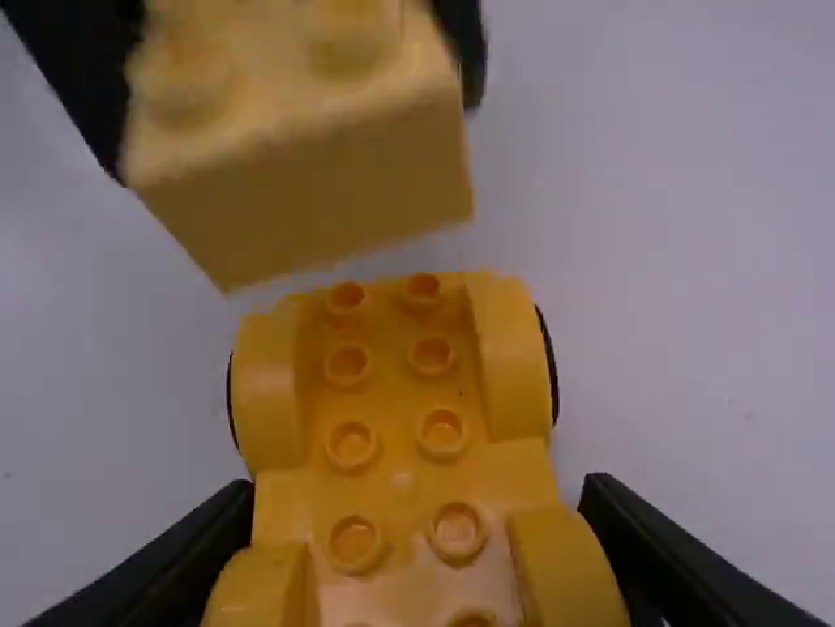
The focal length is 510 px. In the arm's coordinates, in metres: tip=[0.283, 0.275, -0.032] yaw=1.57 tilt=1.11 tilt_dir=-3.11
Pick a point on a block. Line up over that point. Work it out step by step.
Block: pixel (294, 136)
Spot straight below the gripper: (422, 507)
Gap right in the image: about -0.006 m
Gap up in the image: about 0.010 m
Image right, in the arm's axes = (cos(yaw), sin(yaw)) = (cos(1.57), sin(1.57)) = (0.001, 1.000)
Image up, in the arm's axes = (-sin(yaw), cos(yaw)) = (-1.000, 0.001)
Move = gap right * image right + gap up * image up = -0.006 * (0.001, 1.000) + 0.010 * (-1.000, 0.001) = (-0.010, -0.006) m
Target = tip + move = (0.283, 0.275) + (-0.010, -0.006) = (0.273, 0.269) m
Distance to move = sqrt((-0.010)^2 + (-0.006)^2) = 0.012 m
Lined up before moving (within 0.02 m)? 0.012 < 0.02, so yes
